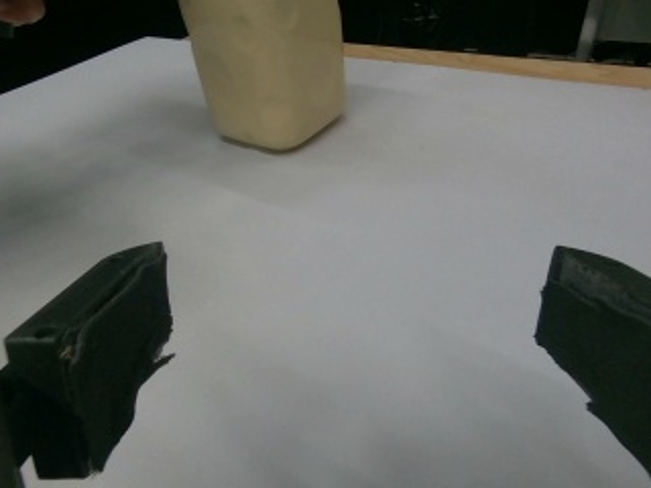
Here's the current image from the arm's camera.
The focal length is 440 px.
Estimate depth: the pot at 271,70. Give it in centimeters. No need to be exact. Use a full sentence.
The camera is separated from the pot at 271,70 by 27 cm.
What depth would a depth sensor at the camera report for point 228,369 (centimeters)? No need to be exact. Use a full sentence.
The camera sees point 228,369 at a depth of 18 cm.
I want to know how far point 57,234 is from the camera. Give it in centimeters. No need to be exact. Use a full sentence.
Point 57,234 sits 27 cm from the camera.
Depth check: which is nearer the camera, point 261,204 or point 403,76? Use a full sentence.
Of point 403,76 and point 261,204, the one nearer the lens is point 261,204.
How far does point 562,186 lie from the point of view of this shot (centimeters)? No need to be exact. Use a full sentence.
The estimated depth of point 562,186 from the camera is 25 cm.
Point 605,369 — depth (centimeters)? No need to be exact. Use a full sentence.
Point 605,369 appears at a camera distance of 8 cm.
